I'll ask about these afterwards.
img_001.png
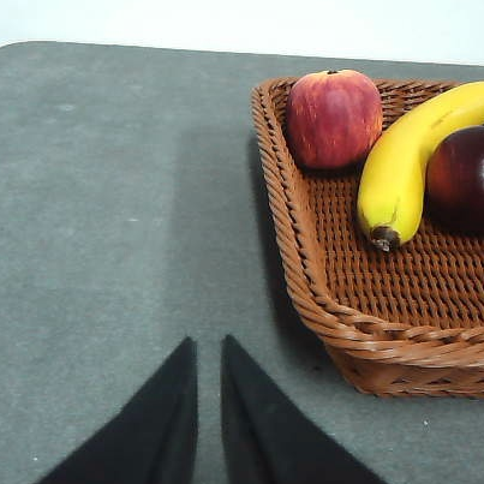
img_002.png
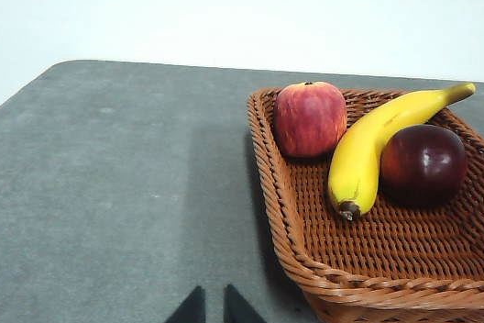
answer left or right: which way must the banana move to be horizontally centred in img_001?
Left
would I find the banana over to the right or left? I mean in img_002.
Right
